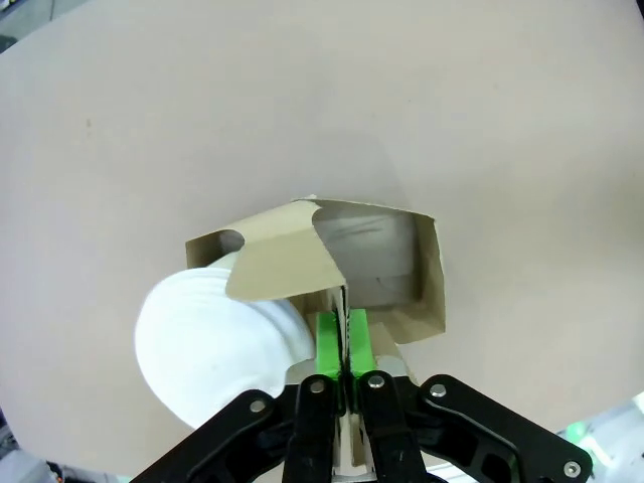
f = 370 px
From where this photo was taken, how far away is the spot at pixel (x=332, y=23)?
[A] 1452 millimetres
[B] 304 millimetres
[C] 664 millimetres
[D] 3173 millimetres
[B]
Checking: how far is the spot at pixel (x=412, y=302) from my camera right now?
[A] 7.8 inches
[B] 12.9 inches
[B]
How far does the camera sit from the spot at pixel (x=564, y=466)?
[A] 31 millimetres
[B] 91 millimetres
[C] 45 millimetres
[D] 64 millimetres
[D]
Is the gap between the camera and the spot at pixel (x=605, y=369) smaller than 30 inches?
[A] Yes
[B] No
[A]
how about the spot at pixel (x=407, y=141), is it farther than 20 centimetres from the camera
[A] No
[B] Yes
[B]
